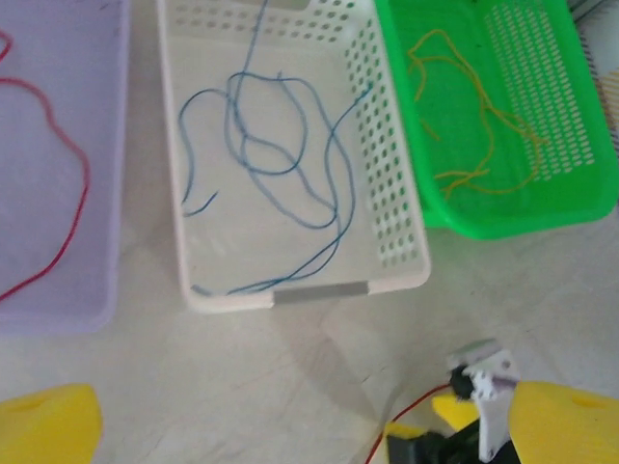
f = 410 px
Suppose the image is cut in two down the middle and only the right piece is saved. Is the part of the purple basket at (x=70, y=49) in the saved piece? no
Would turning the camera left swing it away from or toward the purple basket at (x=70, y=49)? toward
